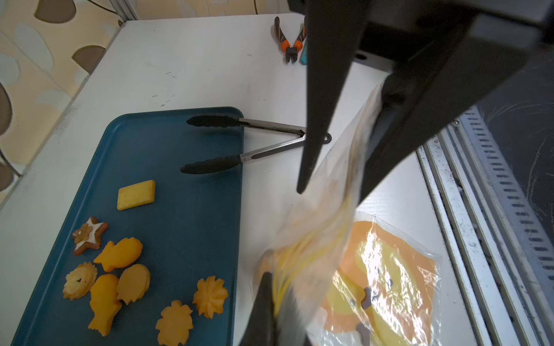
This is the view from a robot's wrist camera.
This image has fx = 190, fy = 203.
Operator: Does hugging the left side of the frame give less or more clearance from the square yellow cracker than hugging the right side?
Robot: less
Operator: Would the square yellow cracker be right of centre in a horizontally flipped copy of this image?
Robot: yes
